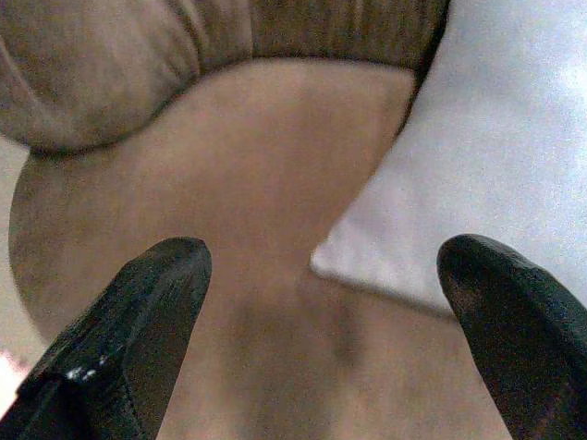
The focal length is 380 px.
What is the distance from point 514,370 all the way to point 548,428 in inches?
0.44

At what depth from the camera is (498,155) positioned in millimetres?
256

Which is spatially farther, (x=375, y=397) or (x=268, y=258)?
(x=268, y=258)

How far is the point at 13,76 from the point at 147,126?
0.158 metres

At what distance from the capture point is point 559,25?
11.24 inches

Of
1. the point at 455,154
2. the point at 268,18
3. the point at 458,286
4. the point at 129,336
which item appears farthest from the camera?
the point at 268,18

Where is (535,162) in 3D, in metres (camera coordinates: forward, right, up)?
(0.246, 0.160, 0.038)

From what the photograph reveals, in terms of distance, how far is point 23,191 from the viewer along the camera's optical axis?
1.335 ft

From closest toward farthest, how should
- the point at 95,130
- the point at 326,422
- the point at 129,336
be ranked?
the point at 129,336
the point at 326,422
the point at 95,130

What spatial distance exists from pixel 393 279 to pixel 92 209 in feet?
0.998

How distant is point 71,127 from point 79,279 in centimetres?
15.0

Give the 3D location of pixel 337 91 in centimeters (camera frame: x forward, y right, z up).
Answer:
(50.8, 6.0, 17.4)

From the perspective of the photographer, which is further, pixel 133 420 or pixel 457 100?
pixel 457 100

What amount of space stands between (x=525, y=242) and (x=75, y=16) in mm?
396

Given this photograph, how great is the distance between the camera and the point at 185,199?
0.388 metres

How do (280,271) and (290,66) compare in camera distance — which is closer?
(280,271)

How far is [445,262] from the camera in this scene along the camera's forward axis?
4.00 inches

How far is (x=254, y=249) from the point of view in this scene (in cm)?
36.0

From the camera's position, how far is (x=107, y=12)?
34.8 centimetres

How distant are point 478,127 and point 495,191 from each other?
56 mm

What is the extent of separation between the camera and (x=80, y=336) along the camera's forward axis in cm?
6.0

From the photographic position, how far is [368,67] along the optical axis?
54.4 centimetres

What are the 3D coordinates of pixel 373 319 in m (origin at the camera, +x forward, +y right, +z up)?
(0.333, 0.071, -0.088)
